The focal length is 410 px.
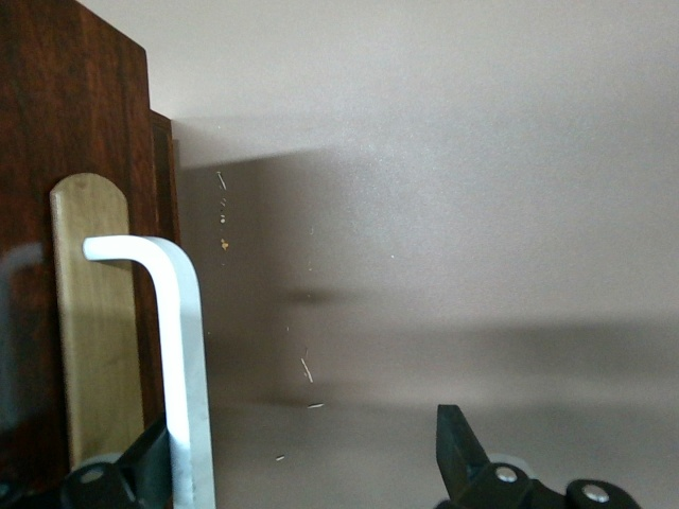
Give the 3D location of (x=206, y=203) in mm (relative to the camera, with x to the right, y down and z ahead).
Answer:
(-96, -39, 288)

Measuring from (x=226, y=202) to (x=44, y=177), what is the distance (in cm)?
15.5

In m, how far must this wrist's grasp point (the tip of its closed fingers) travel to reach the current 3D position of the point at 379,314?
0.106

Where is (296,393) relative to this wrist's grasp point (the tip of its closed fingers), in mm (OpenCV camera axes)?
(-21, 29, 113)

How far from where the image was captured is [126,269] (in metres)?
0.151

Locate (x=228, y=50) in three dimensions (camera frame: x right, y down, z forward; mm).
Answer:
(-78, -143, 280)

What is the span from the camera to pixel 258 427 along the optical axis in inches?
11.25

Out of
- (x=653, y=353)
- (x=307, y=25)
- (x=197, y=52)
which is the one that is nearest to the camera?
(x=653, y=353)

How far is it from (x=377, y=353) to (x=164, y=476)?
6.15 inches

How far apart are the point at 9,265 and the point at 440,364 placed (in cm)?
21.6

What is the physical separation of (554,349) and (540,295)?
32mm

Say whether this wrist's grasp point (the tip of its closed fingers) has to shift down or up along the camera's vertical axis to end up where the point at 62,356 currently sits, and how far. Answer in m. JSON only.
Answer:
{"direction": "up", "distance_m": 0.031}

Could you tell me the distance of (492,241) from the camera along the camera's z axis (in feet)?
0.795

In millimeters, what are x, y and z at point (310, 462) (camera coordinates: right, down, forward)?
(-22, 138, 277)

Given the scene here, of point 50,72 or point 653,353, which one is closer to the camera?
point 50,72

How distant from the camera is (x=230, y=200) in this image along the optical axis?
0.930ft

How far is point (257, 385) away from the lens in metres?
0.285

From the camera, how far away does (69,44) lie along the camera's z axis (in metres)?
0.144

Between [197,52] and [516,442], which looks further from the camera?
[197,52]

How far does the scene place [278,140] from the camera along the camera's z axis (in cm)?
27.3

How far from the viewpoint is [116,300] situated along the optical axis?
14.6cm

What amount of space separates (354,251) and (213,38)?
6.99 inches

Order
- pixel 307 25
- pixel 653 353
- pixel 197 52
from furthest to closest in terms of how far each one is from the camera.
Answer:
1. pixel 197 52
2. pixel 307 25
3. pixel 653 353

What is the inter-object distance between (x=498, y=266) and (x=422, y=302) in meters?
0.049

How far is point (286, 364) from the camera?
0.279 metres

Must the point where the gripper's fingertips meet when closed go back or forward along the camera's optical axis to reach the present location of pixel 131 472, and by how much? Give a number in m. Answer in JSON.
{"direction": "back", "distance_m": 0.052}

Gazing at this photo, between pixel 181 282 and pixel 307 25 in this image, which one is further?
pixel 307 25
